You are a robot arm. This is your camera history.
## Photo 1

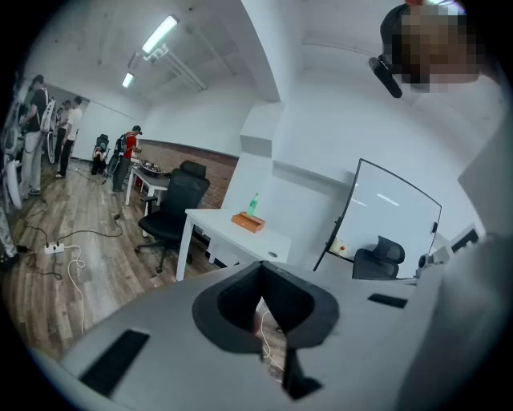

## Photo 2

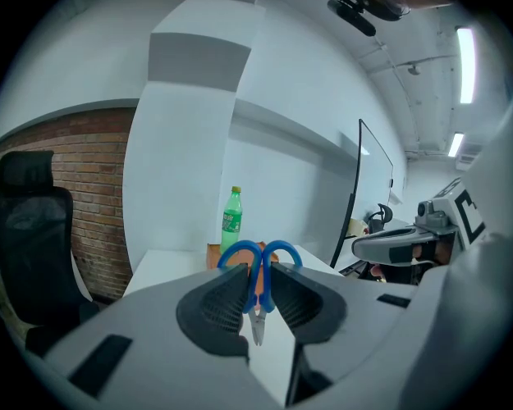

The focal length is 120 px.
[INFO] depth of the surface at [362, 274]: 0.84 meters
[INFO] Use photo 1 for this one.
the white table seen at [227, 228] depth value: 0.85 meters
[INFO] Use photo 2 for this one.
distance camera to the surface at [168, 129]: 0.37 meters
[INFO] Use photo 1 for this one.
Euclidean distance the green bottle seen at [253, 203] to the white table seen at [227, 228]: 0.39 meters
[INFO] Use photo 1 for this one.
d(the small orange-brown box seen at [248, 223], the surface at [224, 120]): 1.64 meters
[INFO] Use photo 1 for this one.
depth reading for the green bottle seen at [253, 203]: 1.15 meters
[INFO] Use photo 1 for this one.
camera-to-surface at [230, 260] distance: 1.36 meters
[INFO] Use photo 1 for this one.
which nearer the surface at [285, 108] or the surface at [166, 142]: the surface at [285, 108]
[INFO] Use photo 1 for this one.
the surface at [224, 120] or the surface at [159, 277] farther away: the surface at [224, 120]
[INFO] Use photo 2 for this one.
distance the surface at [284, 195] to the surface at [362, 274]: 1.06 meters
